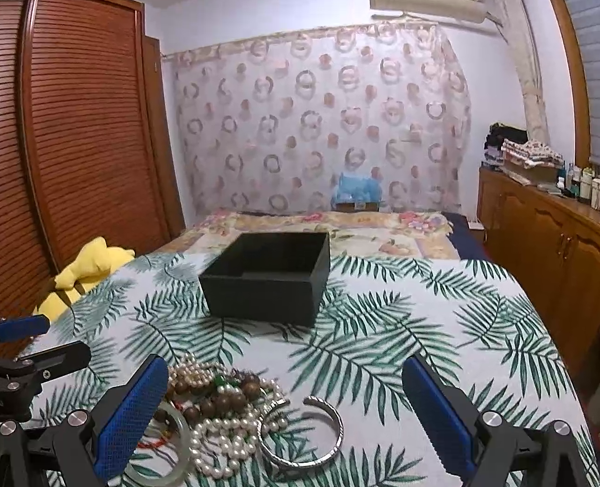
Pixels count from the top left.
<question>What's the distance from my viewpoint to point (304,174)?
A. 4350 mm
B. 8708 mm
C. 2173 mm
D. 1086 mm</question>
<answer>C</answer>
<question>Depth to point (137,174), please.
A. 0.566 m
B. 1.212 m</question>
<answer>B</answer>
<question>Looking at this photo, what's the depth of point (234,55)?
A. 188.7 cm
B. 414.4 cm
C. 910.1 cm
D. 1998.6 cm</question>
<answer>A</answer>
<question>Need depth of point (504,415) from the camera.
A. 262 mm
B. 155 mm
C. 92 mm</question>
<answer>B</answer>
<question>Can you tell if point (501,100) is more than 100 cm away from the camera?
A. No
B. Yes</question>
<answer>B</answer>
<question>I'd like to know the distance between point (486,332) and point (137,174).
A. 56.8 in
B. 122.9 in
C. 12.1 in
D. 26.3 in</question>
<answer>A</answer>
